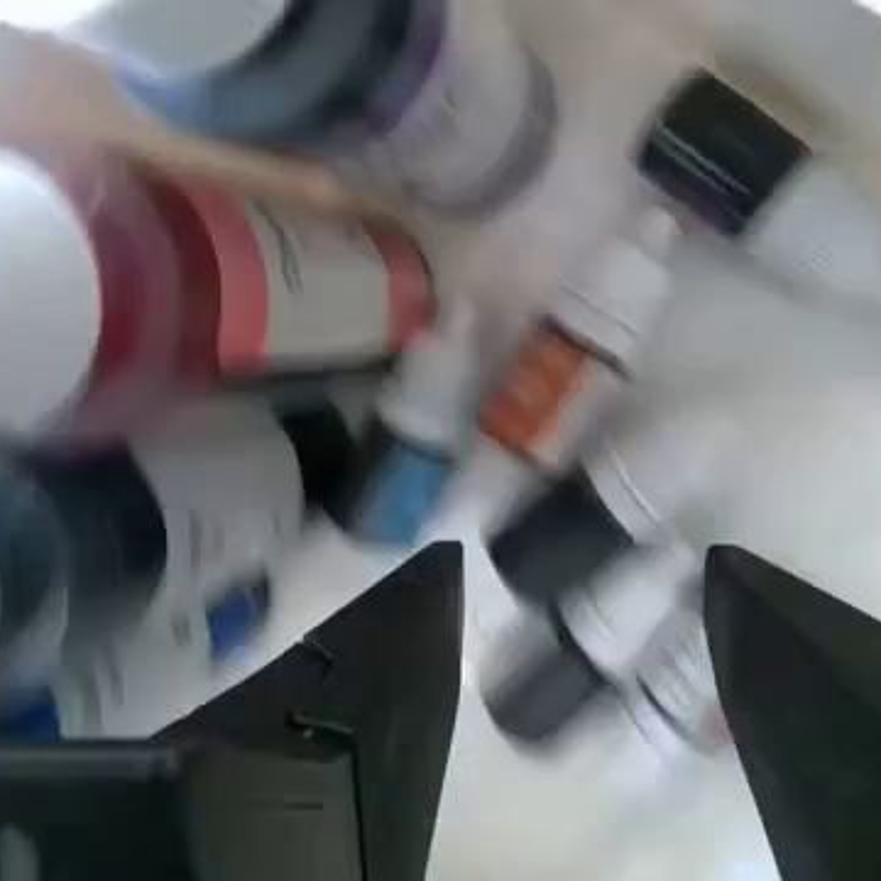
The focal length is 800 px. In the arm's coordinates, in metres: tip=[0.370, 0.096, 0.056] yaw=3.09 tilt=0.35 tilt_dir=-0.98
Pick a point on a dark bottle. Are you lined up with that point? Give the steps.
Dark bottle: at (568, 642)
Going straight down, the gripper lands at: (623, 539)
Error right in the image ≈ -0.009 m
Error up in the image ≈ -0.018 m
Image right, in the arm's axes = (cos(yaw), sin(yaw)) = (cos(3.09), sin(3.09)) = (-0.999, 0.052)
Image up, in the arm's axes = (-sin(yaw), cos(yaw)) = (-0.052, -0.999)
Move = error right × image right + error up × image up = -0.009 × (-0.999, 0.052) + (-0.018) × (-0.052, -0.999) = (0.010, 0.018) m
Target = tip + move = (0.370, 0.096) + (0.010, 0.018) = (0.380, 0.114) m
Distance to move = √(0.010² + 0.018²) = 0.021 m
Lined up (within 0.02 m)? 0.021 ≥ 0.02, so no
